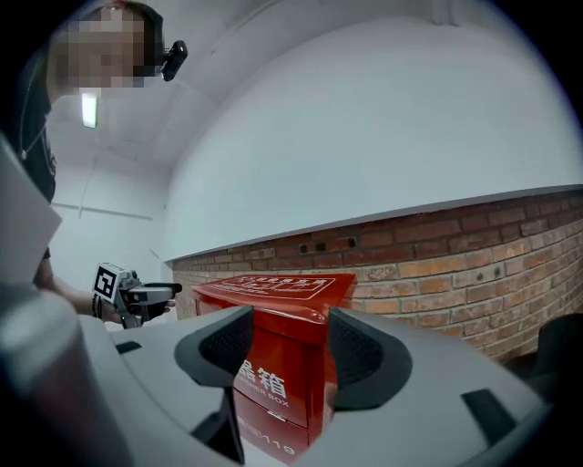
measured depth of the surface at (283, 124) ... 21.4 in
depth order the surface at (387, 261) vs the surface at (273, 156) - farther ... the surface at (273, 156)
the surface at (242, 152) range from camera ... 26.9 in
the surface at (168, 228) z distance from camera ... 59.9 in
